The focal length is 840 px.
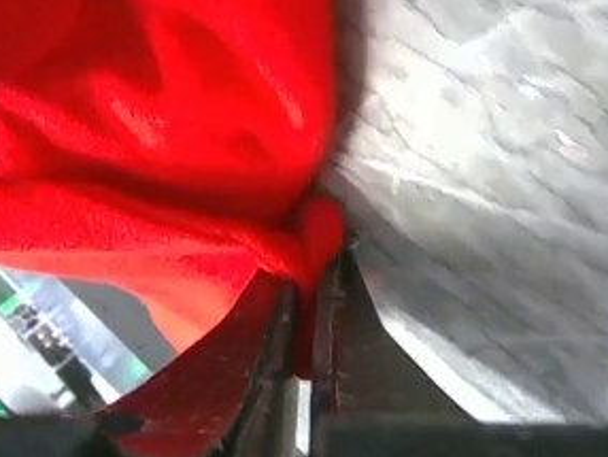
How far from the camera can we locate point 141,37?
4.16 inches

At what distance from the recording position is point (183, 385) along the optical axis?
0.09 meters

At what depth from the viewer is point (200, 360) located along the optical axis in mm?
96

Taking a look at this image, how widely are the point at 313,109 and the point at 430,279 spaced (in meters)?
0.04

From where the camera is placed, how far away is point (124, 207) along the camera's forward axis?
0.12 meters

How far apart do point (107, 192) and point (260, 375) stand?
1.70 inches

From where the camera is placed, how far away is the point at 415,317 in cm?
14.7

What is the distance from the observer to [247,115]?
111 millimetres

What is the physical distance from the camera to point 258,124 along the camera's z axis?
0.368 ft

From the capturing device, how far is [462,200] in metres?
0.11

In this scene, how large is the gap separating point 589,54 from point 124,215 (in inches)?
2.79

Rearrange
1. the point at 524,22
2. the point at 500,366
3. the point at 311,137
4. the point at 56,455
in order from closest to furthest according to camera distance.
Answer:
1. the point at 56,455
2. the point at 524,22
3. the point at 311,137
4. the point at 500,366

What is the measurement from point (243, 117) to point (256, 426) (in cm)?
4.8

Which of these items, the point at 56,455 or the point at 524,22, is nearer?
the point at 56,455

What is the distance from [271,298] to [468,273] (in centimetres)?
2.9

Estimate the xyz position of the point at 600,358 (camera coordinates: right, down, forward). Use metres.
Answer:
(0.039, 0.017, 0.110)

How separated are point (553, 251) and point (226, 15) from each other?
0.157 feet

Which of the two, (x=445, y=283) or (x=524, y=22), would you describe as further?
(x=445, y=283)

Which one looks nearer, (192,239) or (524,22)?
(524,22)

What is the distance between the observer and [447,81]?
9.3cm

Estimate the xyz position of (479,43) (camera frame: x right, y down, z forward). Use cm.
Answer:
(1.8, -1.9, 8.4)

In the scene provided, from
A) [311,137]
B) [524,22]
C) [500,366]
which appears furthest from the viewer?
[500,366]

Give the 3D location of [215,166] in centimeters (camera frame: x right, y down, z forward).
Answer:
(-1.2, -0.9, 11.8)
